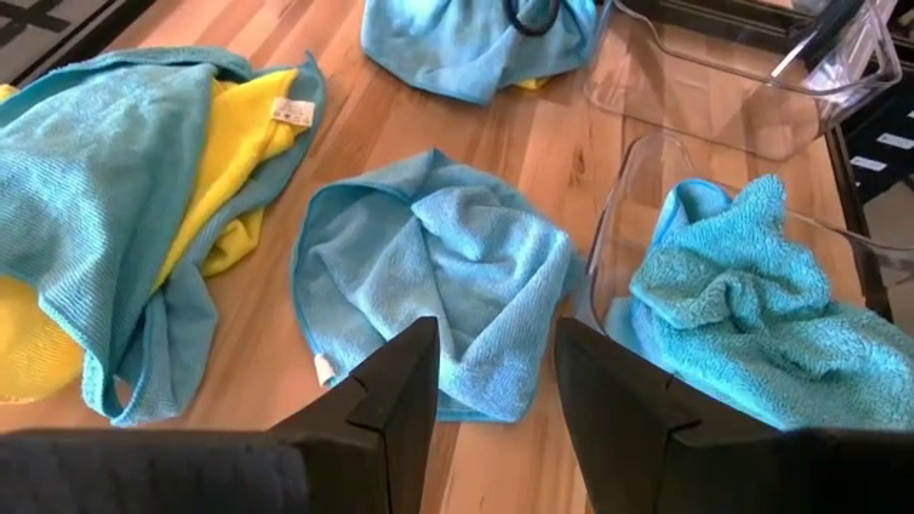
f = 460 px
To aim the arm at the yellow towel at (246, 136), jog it 0.176 m to the left and 0.025 m up.
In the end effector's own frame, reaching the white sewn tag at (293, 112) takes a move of 0.147 m to the left, 0.042 m up and 0.296 m forward.
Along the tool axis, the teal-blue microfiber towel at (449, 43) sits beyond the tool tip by 0.416 m.
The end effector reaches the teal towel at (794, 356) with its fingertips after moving 0.193 m to the right, 0.095 m down and 0.147 m forward.
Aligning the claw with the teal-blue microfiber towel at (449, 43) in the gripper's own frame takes 0.023 m to the left and 0.103 m up.
